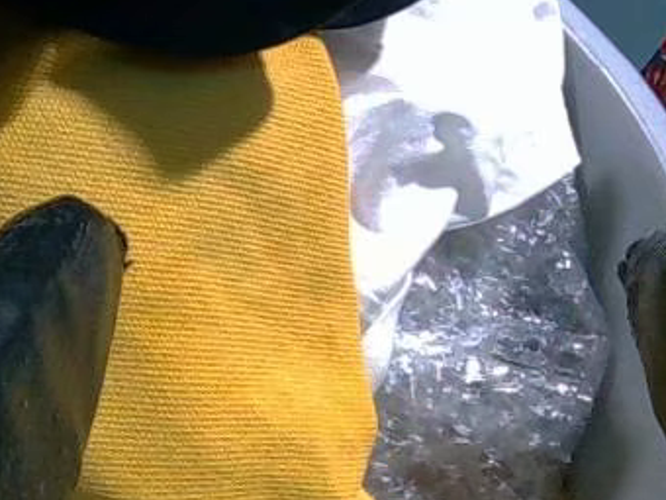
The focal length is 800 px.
Q1. Is the separation between the spot at pixel x=332, y=399 and the camera under 240mm?
a) No
b) Yes
A1. b

Q2. Check which of the spot at pixel x=73, y=173 and the spot at pixel x=508, y=446 is farther from the camera.
a) the spot at pixel x=508, y=446
b) the spot at pixel x=73, y=173
A2. a

Q3. Which is further off, the spot at pixel x=433, y=0 or the spot at pixel x=126, y=467?
a) the spot at pixel x=126, y=467
b) the spot at pixel x=433, y=0
A3. b

Q4. depth of the spot at pixel x=44, y=226
a) 145mm
b) 32mm
c) 88mm
d) 53mm
A4. c

Q5. What's the camera depth reading for the spot at pixel x=408, y=110?
a) 104mm
b) 175mm
A5. b

